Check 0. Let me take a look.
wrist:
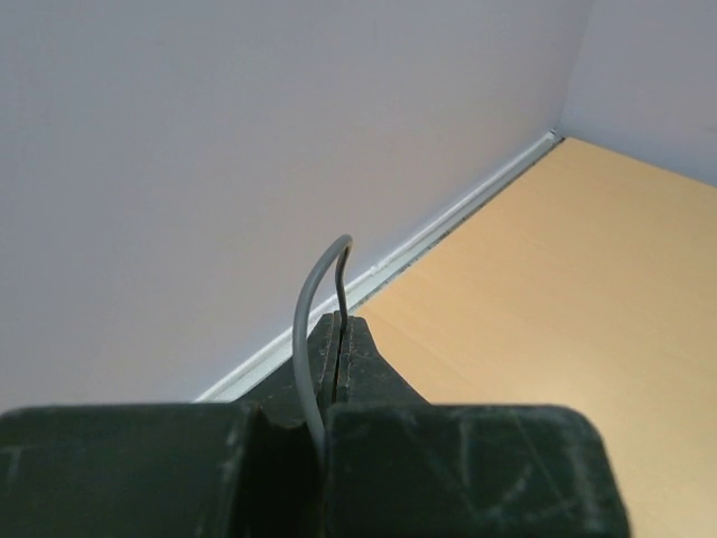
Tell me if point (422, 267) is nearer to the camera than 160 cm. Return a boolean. True
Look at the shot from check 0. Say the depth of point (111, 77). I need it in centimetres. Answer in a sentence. The camera is separated from point (111, 77) by 29.5 cm.
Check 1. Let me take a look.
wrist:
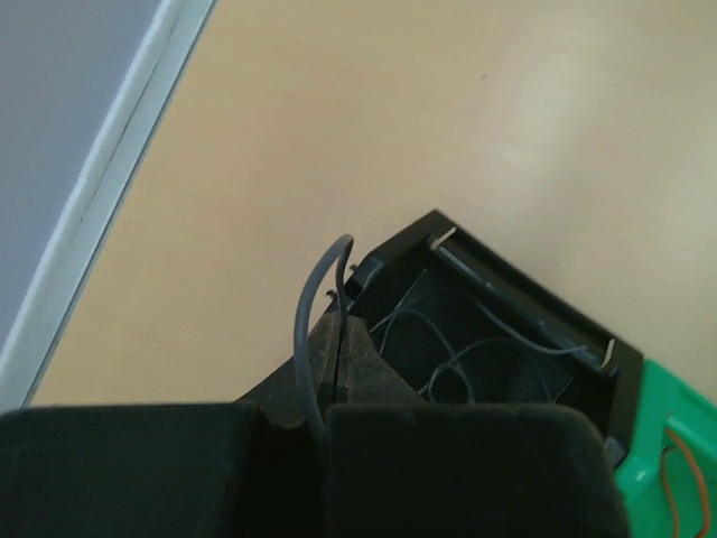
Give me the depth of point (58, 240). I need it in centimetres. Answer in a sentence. Relative to the camera, point (58, 240) sits at a depth of 31.2 cm.
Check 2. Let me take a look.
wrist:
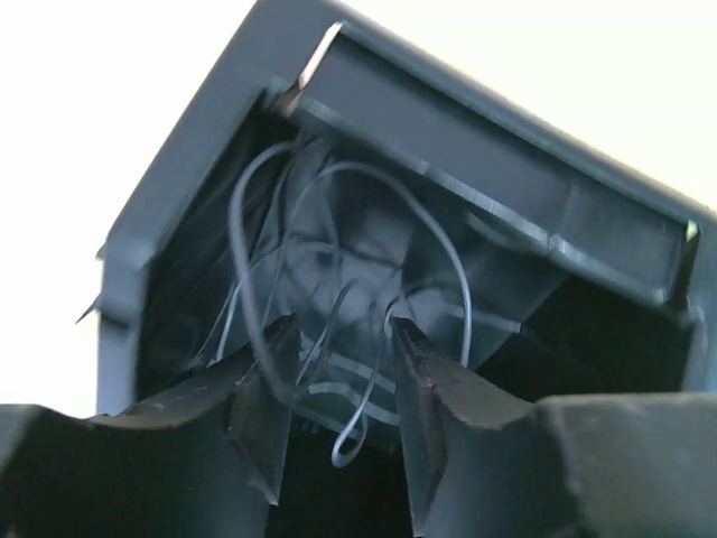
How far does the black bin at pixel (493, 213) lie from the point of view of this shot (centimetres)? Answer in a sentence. Along the camera's viewing axis, the black bin at pixel (493, 213) is 9.1 cm out.
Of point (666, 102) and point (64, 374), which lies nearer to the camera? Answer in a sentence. Comparing point (666, 102) with point (64, 374), the nearer to the camera is point (666, 102).
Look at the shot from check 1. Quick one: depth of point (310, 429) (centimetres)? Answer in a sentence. The image puts point (310, 429) at a depth of 5.3 cm.
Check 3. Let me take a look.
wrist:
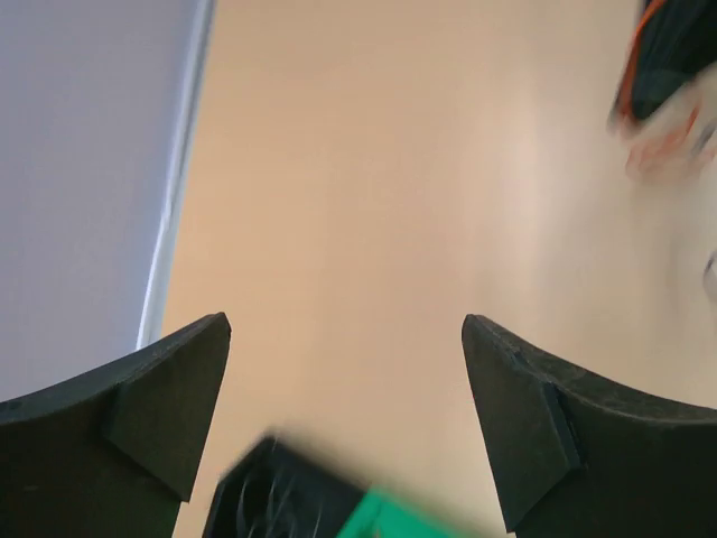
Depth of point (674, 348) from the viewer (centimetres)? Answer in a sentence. Point (674, 348) sits 32.4 cm from the camera.
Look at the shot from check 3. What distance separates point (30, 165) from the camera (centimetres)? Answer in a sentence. Point (30, 165) appears at a camera distance of 47.0 cm.
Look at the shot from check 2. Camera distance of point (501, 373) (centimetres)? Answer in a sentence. Measured from the camera, point (501, 373) is 16.8 cm away.
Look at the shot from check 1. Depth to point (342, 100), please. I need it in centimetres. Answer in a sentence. The depth of point (342, 100) is 27.4 cm.
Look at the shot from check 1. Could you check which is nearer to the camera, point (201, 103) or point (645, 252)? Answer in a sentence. For point (201, 103) versus point (645, 252), closer to the camera is point (645, 252).
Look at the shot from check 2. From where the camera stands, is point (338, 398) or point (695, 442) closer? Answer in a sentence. When point (338, 398) and point (695, 442) are compared by distance to the camera, the closer is point (695, 442).
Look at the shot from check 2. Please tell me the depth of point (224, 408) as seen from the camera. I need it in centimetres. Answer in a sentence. Point (224, 408) lies at roughly 7.4 cm from the camera.
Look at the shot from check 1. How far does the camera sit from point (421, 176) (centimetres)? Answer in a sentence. Measured from the camera, point (421, 176) is 25.8 cm away.
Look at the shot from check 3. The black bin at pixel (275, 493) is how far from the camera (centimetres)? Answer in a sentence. The black bin at pixel (275, 493) lies at roughly 41.0 cm from the camera.
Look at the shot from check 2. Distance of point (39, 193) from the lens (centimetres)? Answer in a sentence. Point (39, 193) sits 16.6 cm from the camera.
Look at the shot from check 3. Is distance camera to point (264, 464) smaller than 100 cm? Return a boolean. True
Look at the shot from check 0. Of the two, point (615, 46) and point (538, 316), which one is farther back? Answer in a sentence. Ranking point (615, 46) and point (538, 316) by depth, the farther comes out as point (615, 46).
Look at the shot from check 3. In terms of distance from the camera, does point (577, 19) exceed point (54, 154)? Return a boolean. False
